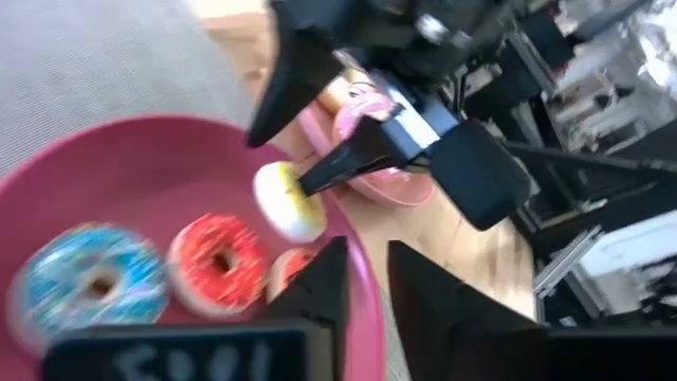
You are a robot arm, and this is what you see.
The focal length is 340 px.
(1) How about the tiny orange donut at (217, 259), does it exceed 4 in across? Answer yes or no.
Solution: No
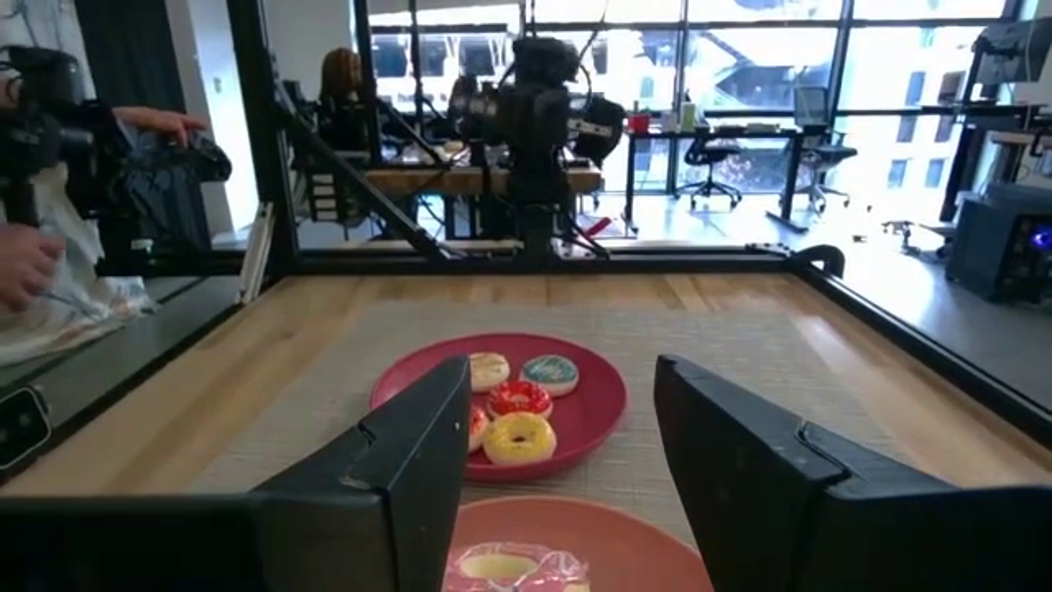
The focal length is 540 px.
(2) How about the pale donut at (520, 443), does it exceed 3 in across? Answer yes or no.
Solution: No
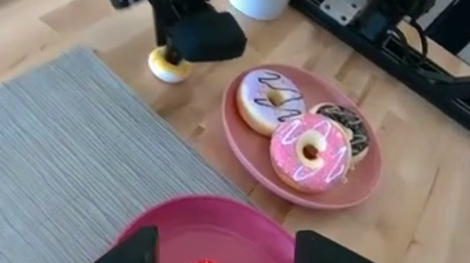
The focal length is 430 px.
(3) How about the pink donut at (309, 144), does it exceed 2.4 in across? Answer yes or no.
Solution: Yes
